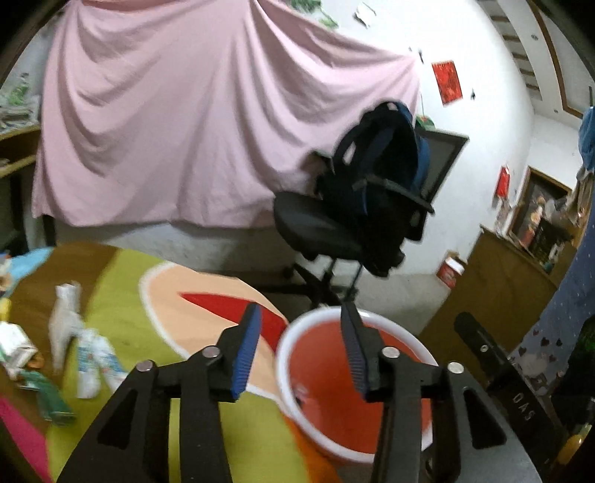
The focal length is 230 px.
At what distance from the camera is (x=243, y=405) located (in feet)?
0.526

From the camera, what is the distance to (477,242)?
0.668 m

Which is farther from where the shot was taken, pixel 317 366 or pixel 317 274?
pixel 317 274

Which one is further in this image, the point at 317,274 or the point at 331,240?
the point at 317,274

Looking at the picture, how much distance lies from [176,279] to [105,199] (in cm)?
81.7

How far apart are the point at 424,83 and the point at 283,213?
1.256 meters

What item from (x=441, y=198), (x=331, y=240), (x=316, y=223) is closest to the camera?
(x=331, y=240)

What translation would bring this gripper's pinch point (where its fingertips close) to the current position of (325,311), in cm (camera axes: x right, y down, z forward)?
(4.6, 6.8, 24.5)

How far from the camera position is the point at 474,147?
140.7cm

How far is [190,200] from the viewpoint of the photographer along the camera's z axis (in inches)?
34.65

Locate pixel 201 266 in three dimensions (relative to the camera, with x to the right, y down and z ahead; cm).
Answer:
(-49.7, 8.0, 109.2)

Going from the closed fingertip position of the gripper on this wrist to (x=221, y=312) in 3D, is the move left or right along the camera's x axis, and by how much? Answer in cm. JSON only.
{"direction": "left", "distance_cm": 9.1}

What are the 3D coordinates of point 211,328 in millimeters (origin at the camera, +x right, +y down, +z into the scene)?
(-95, 84, 224)

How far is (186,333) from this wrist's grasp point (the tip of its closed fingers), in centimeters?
14.6

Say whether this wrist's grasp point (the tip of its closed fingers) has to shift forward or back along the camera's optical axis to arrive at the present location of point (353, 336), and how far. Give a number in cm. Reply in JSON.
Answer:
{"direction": "back", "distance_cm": 4.0}

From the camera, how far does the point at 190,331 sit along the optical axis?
0.209 meters

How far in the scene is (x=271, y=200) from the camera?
1.022 m

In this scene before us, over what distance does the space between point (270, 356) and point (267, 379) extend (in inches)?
1.39

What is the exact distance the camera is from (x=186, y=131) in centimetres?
73.1

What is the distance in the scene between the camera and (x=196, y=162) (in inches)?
32.08

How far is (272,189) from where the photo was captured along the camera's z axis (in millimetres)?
998

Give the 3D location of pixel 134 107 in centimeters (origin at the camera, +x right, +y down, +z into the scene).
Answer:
(-63.0, -54.8, 57.1)

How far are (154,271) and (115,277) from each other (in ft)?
0.188

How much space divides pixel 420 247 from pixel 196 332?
6.236ft

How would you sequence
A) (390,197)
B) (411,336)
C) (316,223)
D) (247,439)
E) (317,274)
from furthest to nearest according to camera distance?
(317,274), (316,223), (390,197), (411,336), (247,439)

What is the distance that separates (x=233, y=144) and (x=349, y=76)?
62.9 centimetres

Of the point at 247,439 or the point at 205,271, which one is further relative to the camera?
the point at 205,271
